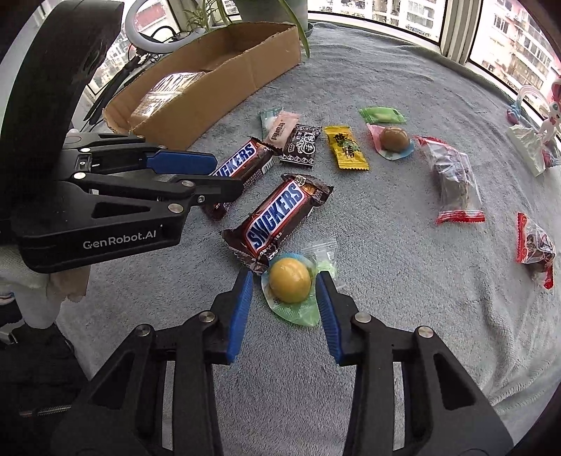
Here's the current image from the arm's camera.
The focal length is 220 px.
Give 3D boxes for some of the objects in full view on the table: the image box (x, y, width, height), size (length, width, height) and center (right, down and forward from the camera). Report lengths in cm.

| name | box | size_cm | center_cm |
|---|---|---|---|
| round yellow candy | [269, 257, 42, 47] | [2.6, 2.4, 1.6] | [0.7, 3.4, 13.4] |
| round brown candy | [380, 127, 30, 26] | [2.7, 2.1, 1.5] | [10.2, -7.7, 16.3] |

